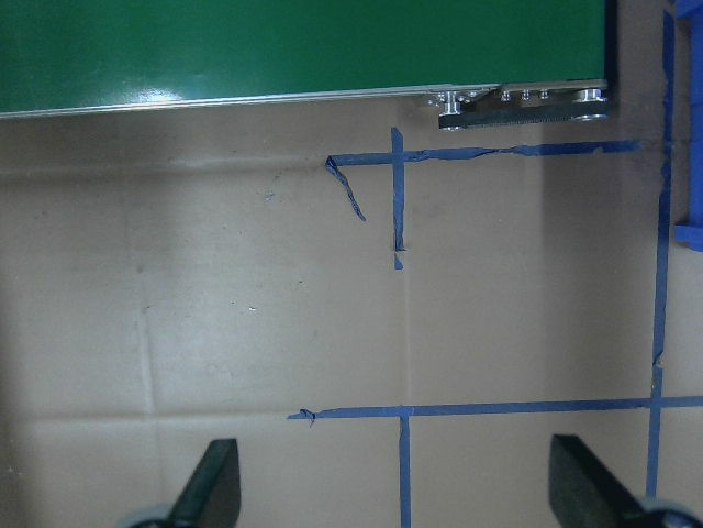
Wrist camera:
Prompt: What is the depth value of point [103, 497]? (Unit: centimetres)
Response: That's 51 centimetres.

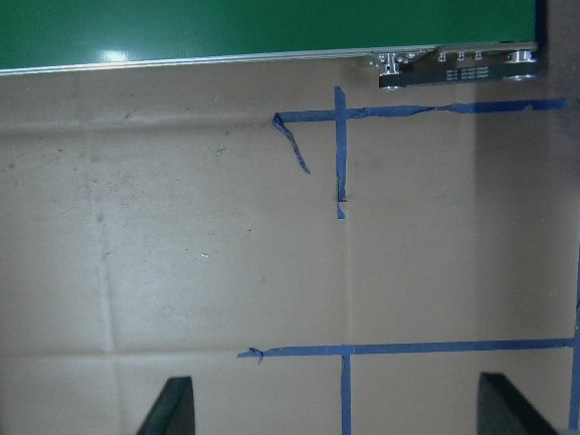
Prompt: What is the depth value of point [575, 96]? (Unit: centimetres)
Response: That's 44 centimetres.

